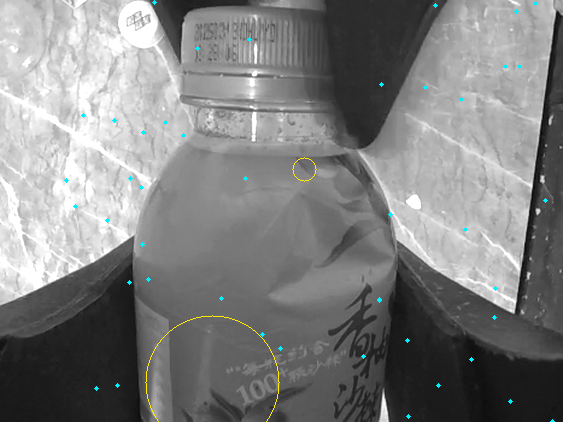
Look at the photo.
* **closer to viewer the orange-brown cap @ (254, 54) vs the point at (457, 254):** The orange-brown cap @ (254, 54)
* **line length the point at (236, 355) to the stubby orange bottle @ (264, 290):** 0.5 inches
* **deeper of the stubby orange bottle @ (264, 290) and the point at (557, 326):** The point at (557, 326)
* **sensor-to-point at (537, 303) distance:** 11.6 inches
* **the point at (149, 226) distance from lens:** 3.9 inches
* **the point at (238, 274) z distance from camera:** 3.4 inches
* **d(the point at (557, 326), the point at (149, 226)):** 11.3 inches
